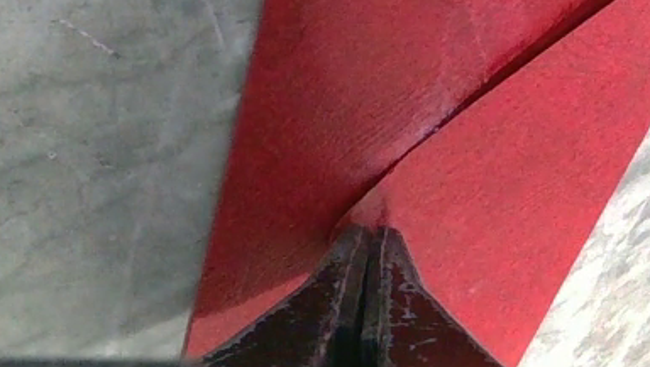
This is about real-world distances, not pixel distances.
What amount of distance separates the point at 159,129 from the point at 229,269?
0.112 ft

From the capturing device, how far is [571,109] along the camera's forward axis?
160 millimetres

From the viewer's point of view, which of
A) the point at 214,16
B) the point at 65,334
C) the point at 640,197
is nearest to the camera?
the point at 214,16

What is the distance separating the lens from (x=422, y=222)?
159 millimetres

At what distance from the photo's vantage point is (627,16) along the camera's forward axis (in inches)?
5.89

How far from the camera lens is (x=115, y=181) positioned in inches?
4.67

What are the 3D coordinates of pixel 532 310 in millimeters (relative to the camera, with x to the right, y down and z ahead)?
(60, 36, 207)

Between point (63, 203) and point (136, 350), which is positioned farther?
point (136, 350)

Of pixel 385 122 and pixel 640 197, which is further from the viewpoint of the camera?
pixel 640 197

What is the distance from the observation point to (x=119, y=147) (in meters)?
0.12

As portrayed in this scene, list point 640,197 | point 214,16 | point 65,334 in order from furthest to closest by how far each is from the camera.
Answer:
point 640,197 > point 65,334 > point 214,16

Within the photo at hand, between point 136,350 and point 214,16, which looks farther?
point 136,350

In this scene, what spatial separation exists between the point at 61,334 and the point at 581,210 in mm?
127

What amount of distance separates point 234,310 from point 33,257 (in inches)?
1.61

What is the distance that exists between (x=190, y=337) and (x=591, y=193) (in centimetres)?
10.7

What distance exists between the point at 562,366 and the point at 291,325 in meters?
0.18

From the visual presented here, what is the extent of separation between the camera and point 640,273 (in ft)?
0.77

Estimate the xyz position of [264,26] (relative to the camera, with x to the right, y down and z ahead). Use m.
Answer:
(-0.009, -0.024, 0.114)

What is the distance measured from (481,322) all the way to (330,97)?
9.6 centimetres

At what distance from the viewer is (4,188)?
0.362 ft

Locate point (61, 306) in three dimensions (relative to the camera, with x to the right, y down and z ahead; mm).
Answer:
(-43, 20, 127)

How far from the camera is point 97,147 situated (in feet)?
0.37

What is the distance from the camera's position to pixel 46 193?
11.4cm
